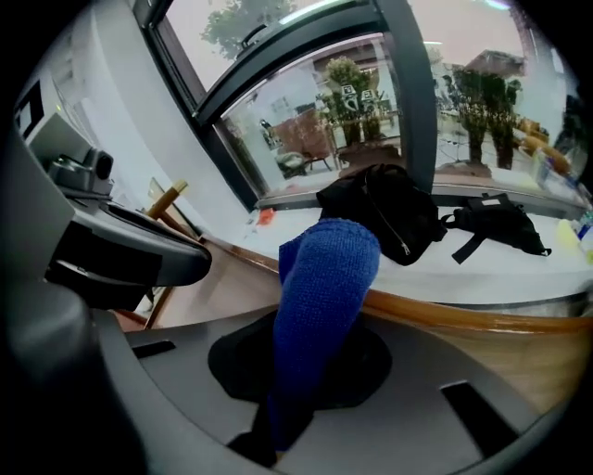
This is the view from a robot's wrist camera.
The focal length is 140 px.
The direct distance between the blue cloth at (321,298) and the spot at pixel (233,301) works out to 136 millimetres.
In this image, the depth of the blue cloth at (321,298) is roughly 57 millimetres.
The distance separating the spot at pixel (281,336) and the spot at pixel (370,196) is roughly 450 millimetres.
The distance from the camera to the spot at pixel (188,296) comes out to 176 millimetres.
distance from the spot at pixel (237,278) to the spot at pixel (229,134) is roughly 890 millimetres
